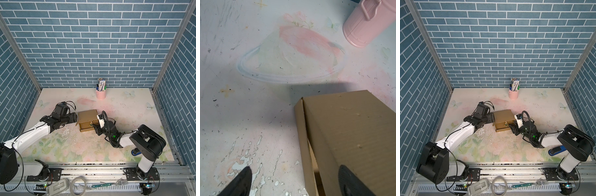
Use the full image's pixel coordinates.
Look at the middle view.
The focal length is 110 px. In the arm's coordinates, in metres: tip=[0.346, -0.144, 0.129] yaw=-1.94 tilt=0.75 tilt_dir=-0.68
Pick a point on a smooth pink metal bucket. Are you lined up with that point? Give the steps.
Smooth pink metal bucket: pixel (367, 25)
Where the gripper would land if lowered straight down: (275, 152)
Error right in the picture ~ 0.204 m
Error up in the picture ~ 0.270 m
Picture right, in the arm's axes = (cos(yaw), sin(yaw)) = (cos(-1.94), sin(-1.94)) = (-0.361, -0.933)
Picture up, in the arm's axes = (-sin(yaw), cos(yaw)) = (0.933, -0.361)
Move = error right * picture right + error up * picture up = 0.204 * (-0.361, -0.933) + 0.270 * (0.933, -0.361) = (0.178, -0.288) m
New position = tip + move = (0.346, -0.144) + (0.178, -0.288) = (0.524, -0.432) m
Length of the move = sqrt(0.178**2 + (-0.288)**2) = 0.339 m
Lined up (within 0.02 m)? 0.339 >= 0.02, so no
